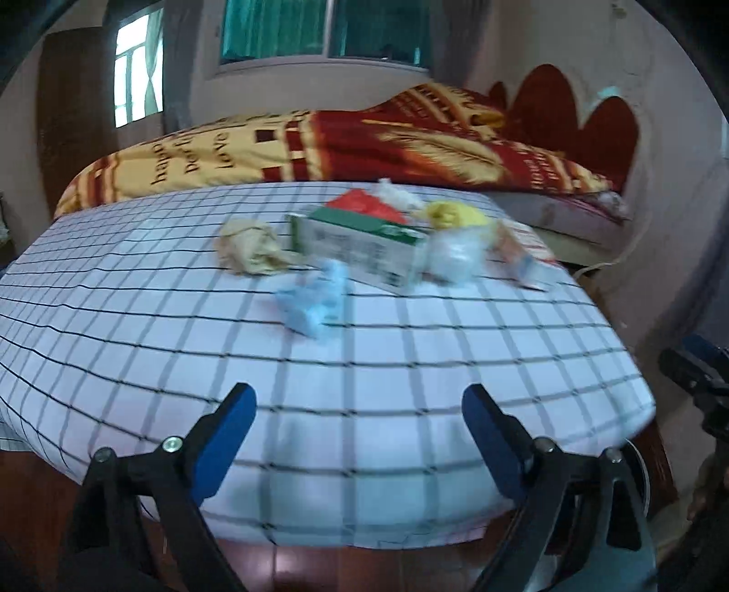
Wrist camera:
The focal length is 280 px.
[INFO] the table near (137,364) depth: 0.170 m
[INFO] closer one (the spot at (207,142), the spot at (572,466)): the spot at (572,466)
[INFO] sensor-to-spot at (446,449) distance: 0.145 m
[INFO] the spot at (329,196) camera depth: 0.440 m
[INFO] farther one between the spot at (400,278) and the spot at (208,145): the spot at (208,145)
